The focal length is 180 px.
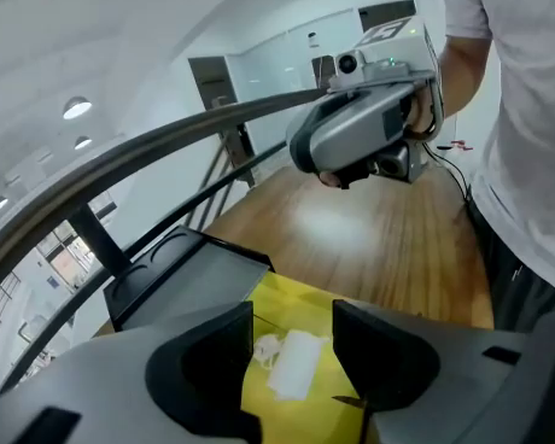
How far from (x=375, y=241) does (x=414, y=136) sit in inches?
7.88

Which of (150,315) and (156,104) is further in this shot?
(156,104)

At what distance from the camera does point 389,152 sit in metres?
0.14

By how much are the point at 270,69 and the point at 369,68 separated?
4458 mm

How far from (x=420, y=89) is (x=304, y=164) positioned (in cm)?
10.7

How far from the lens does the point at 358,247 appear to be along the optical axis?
285 millimetres

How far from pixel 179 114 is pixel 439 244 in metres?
4.05

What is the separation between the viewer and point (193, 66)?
2786 millimetres

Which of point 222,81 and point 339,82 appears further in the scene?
point 222,81

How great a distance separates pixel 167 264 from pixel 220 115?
0.49m

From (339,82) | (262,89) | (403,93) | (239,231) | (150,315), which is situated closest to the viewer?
(403,93)

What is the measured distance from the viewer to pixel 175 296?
0.23 meters

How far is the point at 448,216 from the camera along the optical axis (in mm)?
264

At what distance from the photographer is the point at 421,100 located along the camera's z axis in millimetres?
96

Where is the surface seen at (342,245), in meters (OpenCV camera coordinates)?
(0.112, 0.042, 0.302)

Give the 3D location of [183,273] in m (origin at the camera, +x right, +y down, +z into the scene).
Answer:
(-0.142, 0.078, 0.259)

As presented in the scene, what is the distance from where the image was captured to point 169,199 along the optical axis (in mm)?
2495

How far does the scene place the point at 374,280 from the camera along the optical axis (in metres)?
0.23

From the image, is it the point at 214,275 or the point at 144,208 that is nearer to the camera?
the point at 214,275

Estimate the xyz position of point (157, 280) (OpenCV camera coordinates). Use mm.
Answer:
(-181, 88, 244)

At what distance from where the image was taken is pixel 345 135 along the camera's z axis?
0.09 metres

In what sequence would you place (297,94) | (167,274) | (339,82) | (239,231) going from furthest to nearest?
(297,94) > (239,231) > (167,274) > (339,82)

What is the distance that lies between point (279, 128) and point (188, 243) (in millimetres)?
3691
